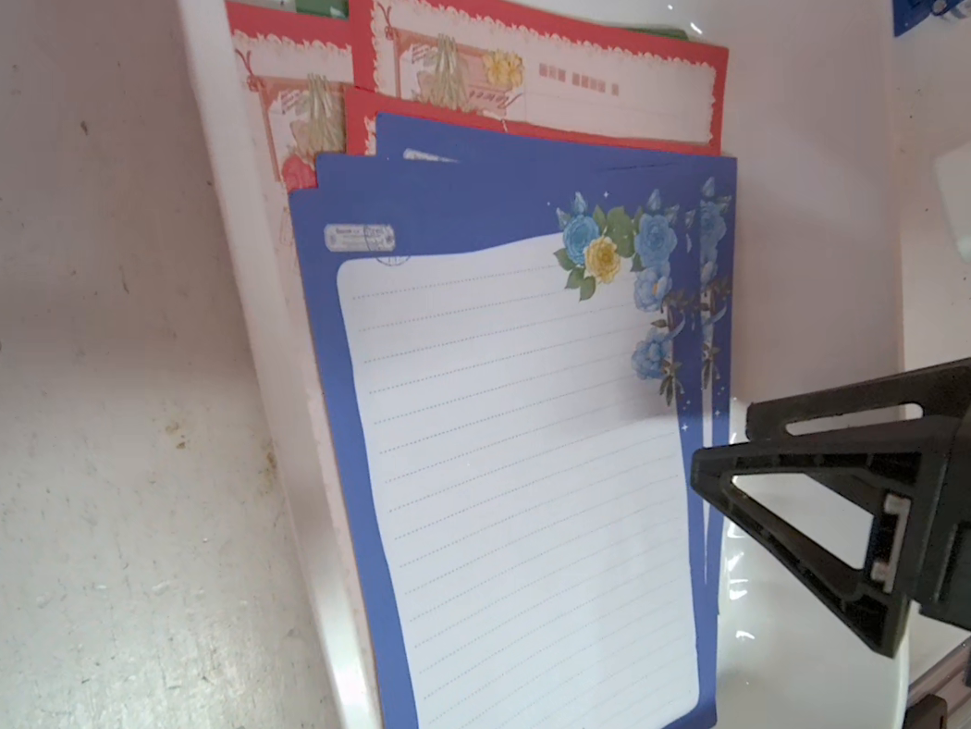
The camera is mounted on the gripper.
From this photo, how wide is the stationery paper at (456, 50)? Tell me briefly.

Something like 3.8 cm.

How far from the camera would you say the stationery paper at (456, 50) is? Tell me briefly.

Approximately 21.0 cm.

